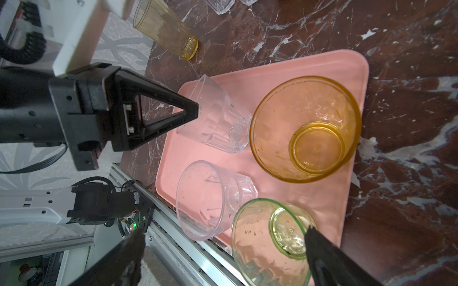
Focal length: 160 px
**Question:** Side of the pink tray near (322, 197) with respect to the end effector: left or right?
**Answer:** right

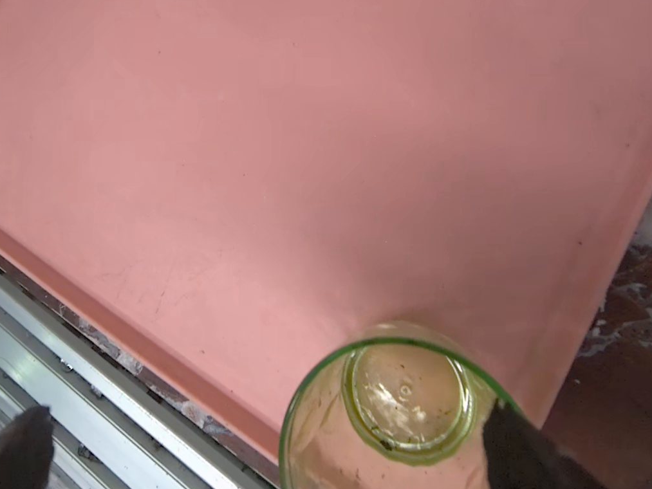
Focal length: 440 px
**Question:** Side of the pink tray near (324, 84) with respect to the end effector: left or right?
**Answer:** right

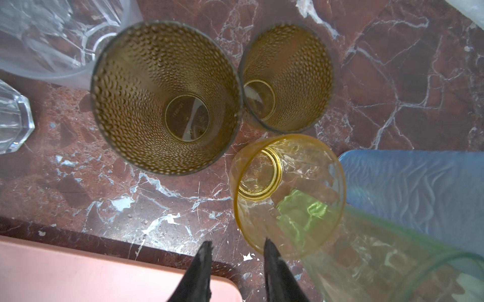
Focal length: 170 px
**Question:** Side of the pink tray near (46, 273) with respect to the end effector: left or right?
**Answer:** left

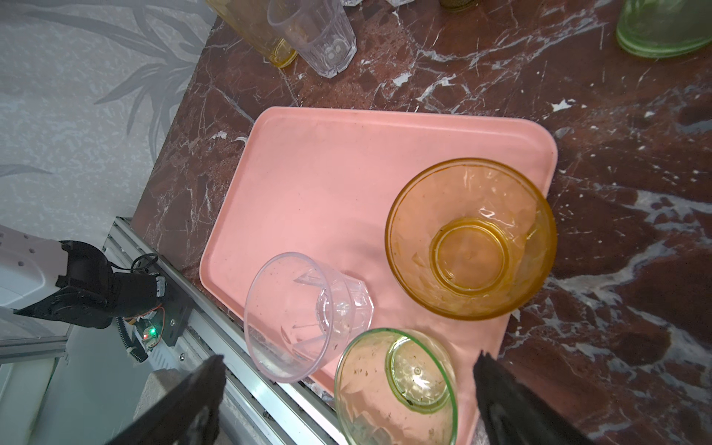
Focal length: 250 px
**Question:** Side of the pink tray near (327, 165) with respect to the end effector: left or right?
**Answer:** left

